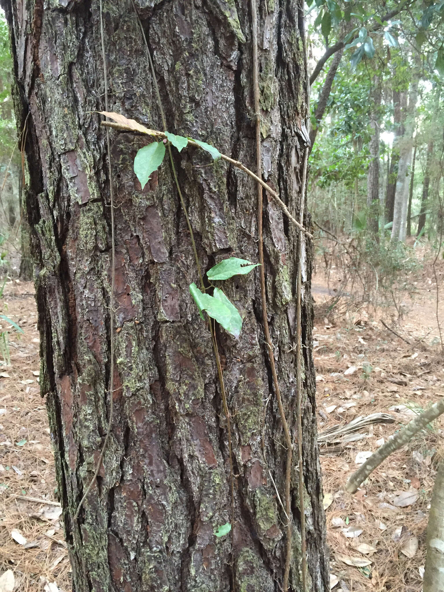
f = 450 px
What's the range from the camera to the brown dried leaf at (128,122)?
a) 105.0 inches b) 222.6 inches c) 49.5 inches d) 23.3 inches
d)
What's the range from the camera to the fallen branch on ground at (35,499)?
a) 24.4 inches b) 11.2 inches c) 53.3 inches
c)
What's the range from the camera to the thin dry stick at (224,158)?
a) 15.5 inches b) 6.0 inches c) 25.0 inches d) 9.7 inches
c)
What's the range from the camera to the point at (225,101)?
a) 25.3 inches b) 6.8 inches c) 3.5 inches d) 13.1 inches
a)
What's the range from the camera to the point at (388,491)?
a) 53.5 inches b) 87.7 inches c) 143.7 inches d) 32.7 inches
a)
